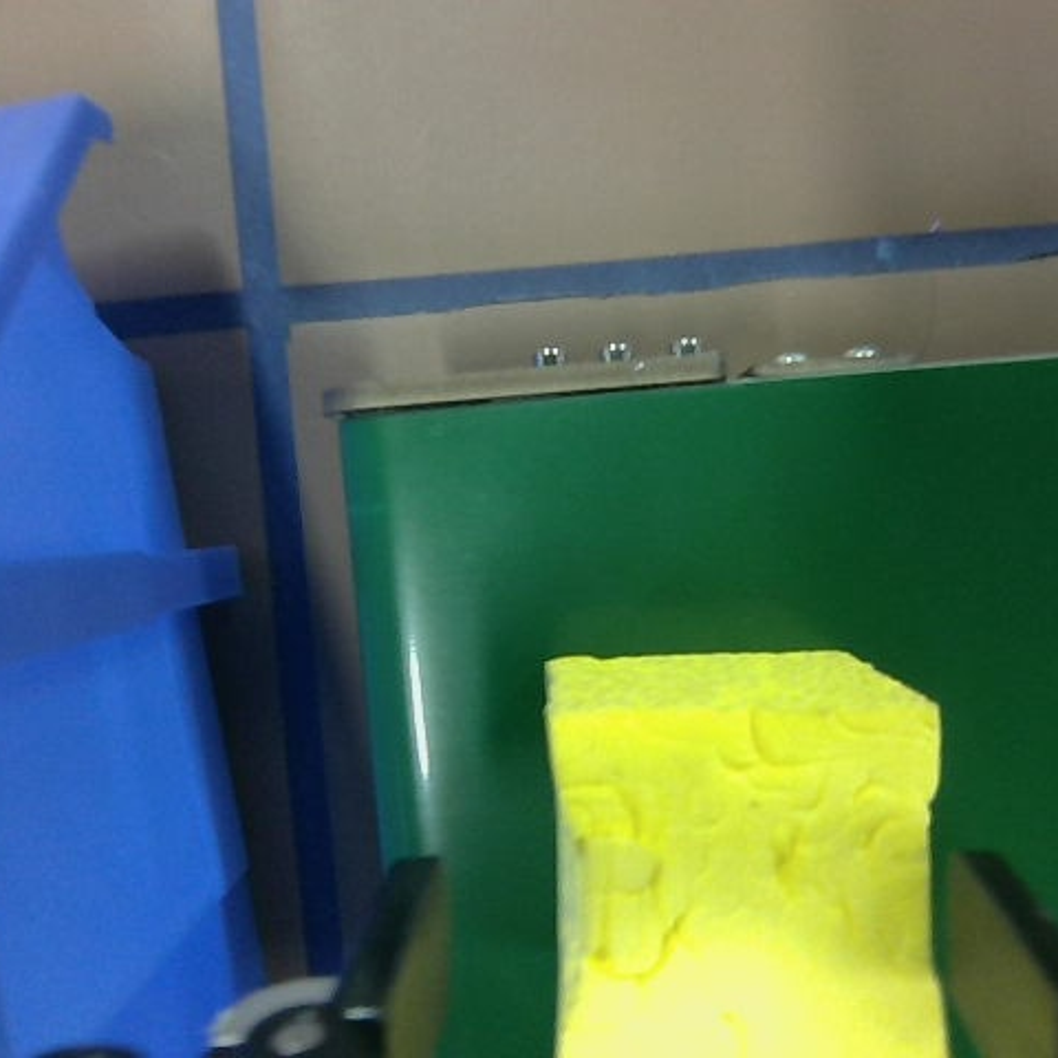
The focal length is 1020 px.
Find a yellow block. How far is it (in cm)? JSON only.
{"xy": [748, 851], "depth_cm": 14.9}
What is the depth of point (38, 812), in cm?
17.1
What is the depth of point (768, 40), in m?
0.268
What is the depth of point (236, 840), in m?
0.269
